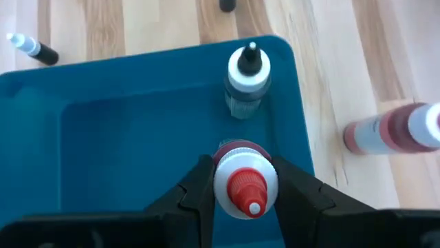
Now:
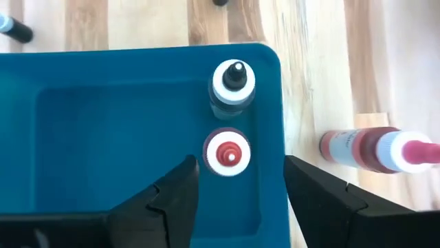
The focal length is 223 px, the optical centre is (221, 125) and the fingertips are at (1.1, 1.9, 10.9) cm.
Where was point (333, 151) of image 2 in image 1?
[359, 141]
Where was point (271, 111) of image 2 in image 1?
[289, 102]
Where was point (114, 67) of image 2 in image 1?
[132, 74]
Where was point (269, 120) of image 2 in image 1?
[288, 111]
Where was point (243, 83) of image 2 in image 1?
[259, 65]
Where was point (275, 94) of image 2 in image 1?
[291, 82]
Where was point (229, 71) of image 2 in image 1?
[244, 52]
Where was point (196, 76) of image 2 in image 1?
[210, 78]
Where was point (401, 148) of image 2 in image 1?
[436, 121]
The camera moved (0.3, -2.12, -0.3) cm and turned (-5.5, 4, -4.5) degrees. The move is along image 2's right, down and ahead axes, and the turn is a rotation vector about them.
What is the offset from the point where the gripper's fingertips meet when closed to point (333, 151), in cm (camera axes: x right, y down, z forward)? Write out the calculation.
Match in image 1: (359, 141)
Lens distortion: small
Corrected for the turn = (359, 141) rotated by (5.5, -4, 4.5) degrees = (337, 129)
Disparity in y = 129 - 151 = -22 px
Pixels from centre = 129 - 125 = 4 px
Depth = (focal length × move down - pixels from centre × move ahead) / disparity = (223 × (-2.12) - 4 × (-0.3)) / (-22) = (-472.76 - (-1.2)) / (-22) = -471.56 / (-22) = 21.4 cm
Right of the camera = (x - centre x) × depth / focal length = (333 - 221) × 21.4 / 223 = 10.7 cm
Down from the camera = (y - centre y) × depth / focal length = (151 - 125) × 21.4 / 223 = 2.5 cm
Offset = (right, down, depth) - fingertips = (10.7, 2.5, 21.4) - (1.1, 1.9, 10.9) = (9.6, 0.6, 10.5) cm
Would closing now pinch that exact spot? no
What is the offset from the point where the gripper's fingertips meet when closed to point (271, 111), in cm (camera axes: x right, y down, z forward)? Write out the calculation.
Match in image 1: (289, 102)
Lens distortion: small
Corrected for the turn = (289, 102) rotated by (5.5, -4, 4.5) degrees = (276, 86)
Disparity in y = 86 - 111 = -25 px
Pixels from centre = 86 - 125 = -39 px
Depth = (focal length × move down - pixels from centre × move ahead) / disparity = (223 × (-2.12) - (-39) × (-0.3)) / (-25) = (-472.76 - 11.7) / (-25) = -484.46 / (-25) = 19.4 cm
Right of the camera = (x - centre x) × depth / focal length = (271 - 221) × 19.4 / 223 = 4.3 cm
Down from the camera = (y - centre y) × depth / focal length = (111 - 125) × 19.4 / 223 = -1.2 cm
Offset = (right, down, depth) - fingertips = (4.3, -1.2, 19.4) - (1.1, 1.9, 10.9) = (3.2, -3.1, 8.5) cm
Would closing now pinch that exact spot? no
